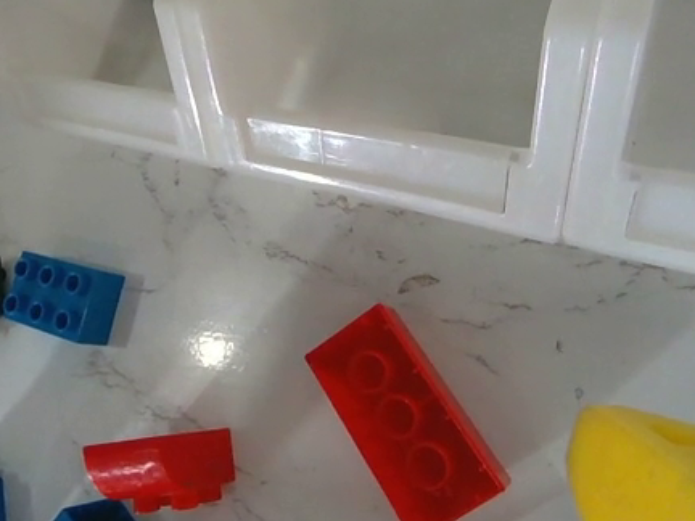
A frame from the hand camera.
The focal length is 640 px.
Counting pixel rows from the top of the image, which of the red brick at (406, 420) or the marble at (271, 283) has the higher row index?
The red brick
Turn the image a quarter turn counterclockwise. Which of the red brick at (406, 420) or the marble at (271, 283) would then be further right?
The red brick
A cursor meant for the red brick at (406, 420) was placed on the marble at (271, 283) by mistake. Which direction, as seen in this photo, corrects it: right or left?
Right
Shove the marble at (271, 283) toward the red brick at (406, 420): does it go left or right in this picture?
Right
